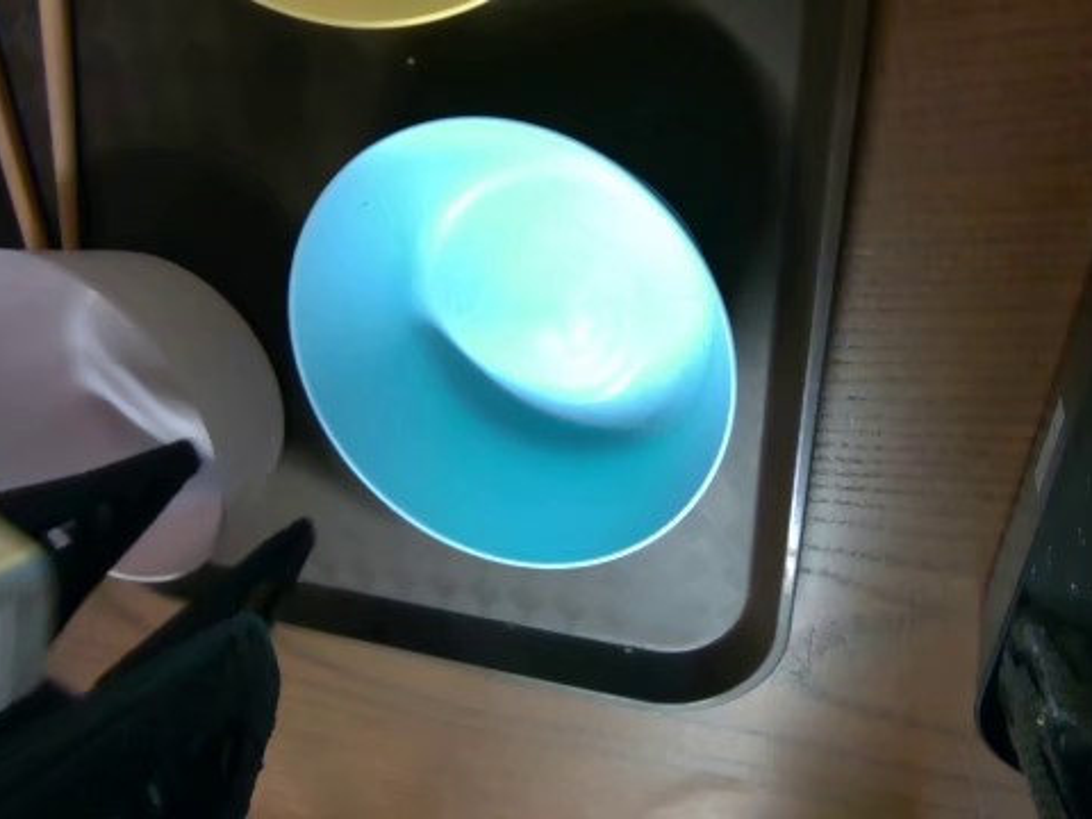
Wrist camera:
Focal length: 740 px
Q1. What's the grasp width for the light blue bowl at column 542, row 490? Reply in plain English.
A1. The light blue bowl at column 542, row 490: about 117 mm.

Q2. Give the 3D distance separating the dark brown serving tray at column 237, row 98 and the light blue bowl at column 542, row 490. Reply in plain English.
A2. They're about 151 mm apart.

